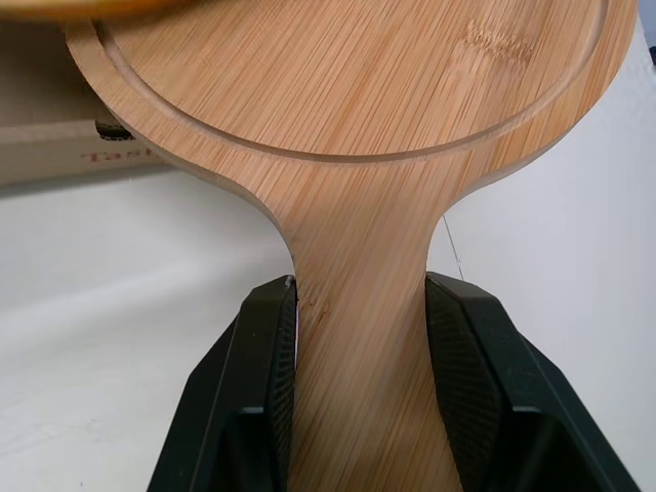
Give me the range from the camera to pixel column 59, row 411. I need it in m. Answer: 0.148m
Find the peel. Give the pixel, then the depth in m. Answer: column 359, row 93, 0.115m
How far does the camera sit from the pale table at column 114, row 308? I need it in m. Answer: 0.164m
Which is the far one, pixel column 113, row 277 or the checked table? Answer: I don't see any checked table in this image.
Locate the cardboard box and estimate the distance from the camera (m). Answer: column 52, row 132, 0.129m
